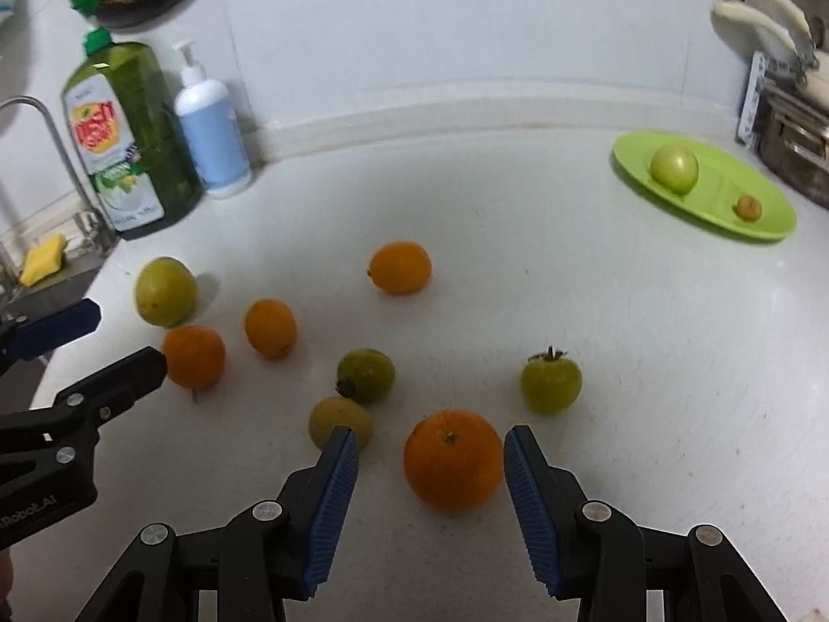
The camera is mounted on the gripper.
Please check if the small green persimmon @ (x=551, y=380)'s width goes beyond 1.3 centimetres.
Yes
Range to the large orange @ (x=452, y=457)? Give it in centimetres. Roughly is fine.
14 centimetres
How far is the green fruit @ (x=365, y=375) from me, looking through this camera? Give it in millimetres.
185 millimetres
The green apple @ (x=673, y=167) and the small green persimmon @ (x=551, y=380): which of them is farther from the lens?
The green apple
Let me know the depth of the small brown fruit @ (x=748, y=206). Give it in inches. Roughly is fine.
11 inches
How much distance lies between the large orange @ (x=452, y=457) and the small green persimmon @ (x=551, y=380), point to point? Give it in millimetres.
62 millimetres
